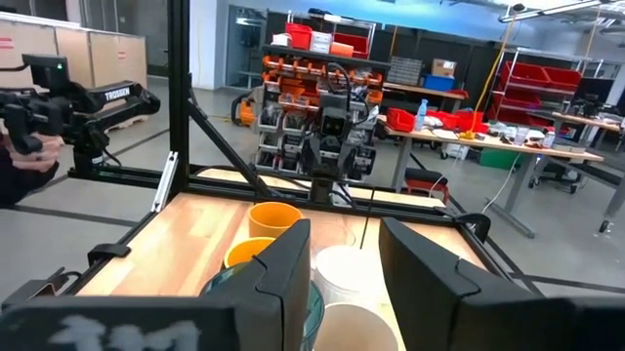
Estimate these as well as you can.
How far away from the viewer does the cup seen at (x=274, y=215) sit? 485 millimetres
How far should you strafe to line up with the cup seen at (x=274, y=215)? 71 millimetres to the left
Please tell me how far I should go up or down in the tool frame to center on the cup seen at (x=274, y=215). 171 millimetres down
